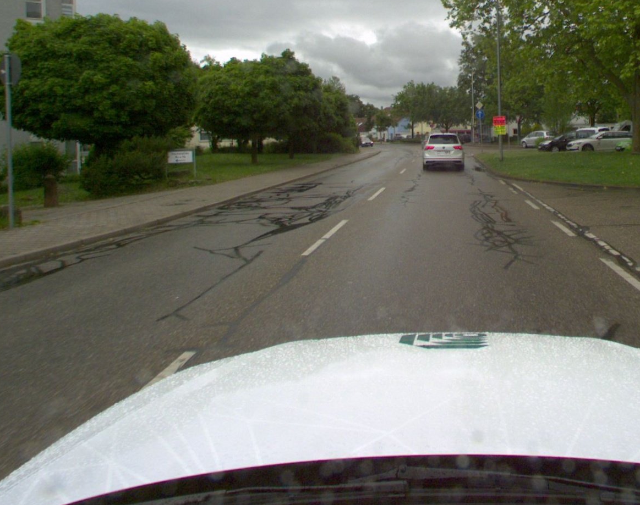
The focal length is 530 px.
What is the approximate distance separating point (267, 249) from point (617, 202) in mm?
7731

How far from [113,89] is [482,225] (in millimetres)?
13946

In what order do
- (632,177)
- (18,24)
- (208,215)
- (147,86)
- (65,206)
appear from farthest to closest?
(18,24), (147,86), (65,206), (632,177), (208,215)

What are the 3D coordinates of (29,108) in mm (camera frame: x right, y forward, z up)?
(-8859, 18542, 4617)

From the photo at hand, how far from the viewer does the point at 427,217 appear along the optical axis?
32.9 feet

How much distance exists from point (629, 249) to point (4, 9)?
26.5 meters

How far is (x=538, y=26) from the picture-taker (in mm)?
24096

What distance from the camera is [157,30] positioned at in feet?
63.8

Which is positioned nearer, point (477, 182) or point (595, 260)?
point (595, 260)

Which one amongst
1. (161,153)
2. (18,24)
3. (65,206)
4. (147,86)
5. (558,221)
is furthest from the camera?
(18,24)

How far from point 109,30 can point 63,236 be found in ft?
36.2

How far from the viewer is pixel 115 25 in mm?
18709

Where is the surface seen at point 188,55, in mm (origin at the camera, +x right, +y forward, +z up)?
(-4730, 20009, 7149)

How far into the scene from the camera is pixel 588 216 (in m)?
9.15

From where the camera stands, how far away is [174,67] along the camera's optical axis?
19747mm

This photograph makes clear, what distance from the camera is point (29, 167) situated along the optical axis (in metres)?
23.7

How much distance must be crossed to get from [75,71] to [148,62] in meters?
2.10

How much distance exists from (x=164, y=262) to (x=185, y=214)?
15.9ft

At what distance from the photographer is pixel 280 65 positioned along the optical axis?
26.1m

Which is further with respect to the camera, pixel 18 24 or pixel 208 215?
pixel 18 24

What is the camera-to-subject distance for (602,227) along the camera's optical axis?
26.6 feet

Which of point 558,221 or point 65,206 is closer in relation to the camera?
point 558,221

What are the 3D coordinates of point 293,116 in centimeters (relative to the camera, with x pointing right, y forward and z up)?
(-128, 2703, 674)
